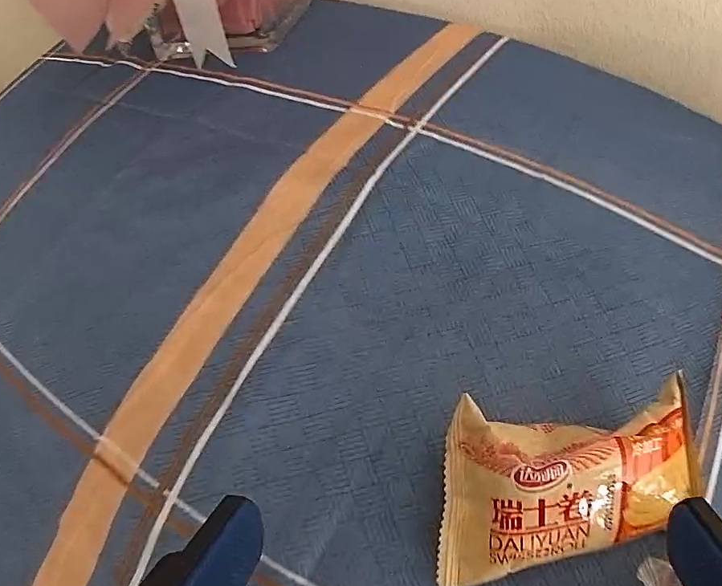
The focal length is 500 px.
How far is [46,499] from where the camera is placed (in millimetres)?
171

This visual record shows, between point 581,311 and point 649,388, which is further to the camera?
point 581,311

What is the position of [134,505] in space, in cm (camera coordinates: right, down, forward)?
(-9.5, 7.9, 17.0)

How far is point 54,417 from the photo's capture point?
0.629ft

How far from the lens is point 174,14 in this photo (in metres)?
0.312

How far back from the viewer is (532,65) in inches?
12.36

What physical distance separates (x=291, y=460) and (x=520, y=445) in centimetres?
8.6

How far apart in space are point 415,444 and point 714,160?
0.272m

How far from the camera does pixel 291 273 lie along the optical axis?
222 millimetres

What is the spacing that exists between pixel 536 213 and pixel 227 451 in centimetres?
17.9

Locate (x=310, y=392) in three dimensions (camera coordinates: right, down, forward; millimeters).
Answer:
(-20, 39, 191)

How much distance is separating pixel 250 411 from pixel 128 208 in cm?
14.6

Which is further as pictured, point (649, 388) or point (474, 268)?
point (474, 268)

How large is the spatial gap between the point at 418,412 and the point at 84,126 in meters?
0.313

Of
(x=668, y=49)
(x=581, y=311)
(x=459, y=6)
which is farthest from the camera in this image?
(x=459, y=6)

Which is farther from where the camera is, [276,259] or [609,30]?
[609,30]

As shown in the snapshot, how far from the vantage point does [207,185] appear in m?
0.258

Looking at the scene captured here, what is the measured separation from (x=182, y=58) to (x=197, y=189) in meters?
0.167

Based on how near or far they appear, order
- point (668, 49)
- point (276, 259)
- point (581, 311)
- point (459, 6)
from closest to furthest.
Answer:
point (581, 311) → point (276, 259) → point (668, 49) → point (459, 6)

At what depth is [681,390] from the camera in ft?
0.490

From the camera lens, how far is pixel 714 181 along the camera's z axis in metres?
0.247

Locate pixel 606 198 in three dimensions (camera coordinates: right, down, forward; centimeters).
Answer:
(12.8, -5.4, 23.7)

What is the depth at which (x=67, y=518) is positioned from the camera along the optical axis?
6.57 inches
